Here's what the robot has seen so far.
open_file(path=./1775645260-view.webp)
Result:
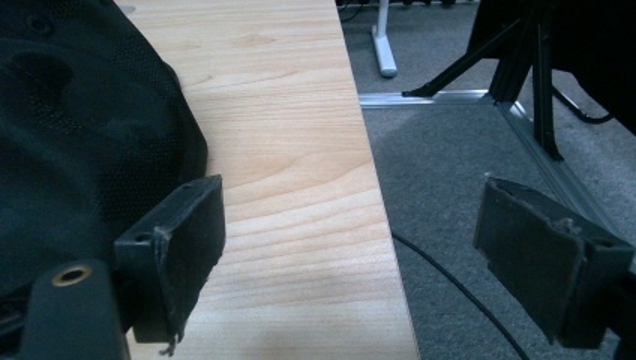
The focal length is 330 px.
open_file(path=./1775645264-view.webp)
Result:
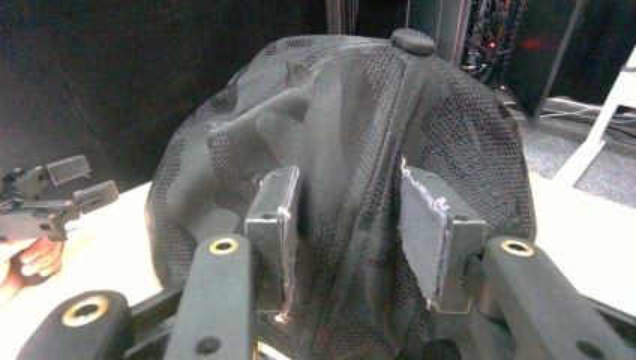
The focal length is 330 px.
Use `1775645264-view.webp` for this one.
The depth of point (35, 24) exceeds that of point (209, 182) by 28 inches.
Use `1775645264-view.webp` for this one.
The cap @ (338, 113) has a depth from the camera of 5 inches.
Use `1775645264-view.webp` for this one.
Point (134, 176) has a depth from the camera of 46 inches.
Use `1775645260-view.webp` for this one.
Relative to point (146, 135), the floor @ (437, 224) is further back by 31 inches.
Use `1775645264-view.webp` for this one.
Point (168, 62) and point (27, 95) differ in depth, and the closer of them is point (27, 95).
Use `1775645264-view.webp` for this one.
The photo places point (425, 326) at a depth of 5 inches.
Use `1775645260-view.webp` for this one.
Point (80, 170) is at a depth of 4 inches.
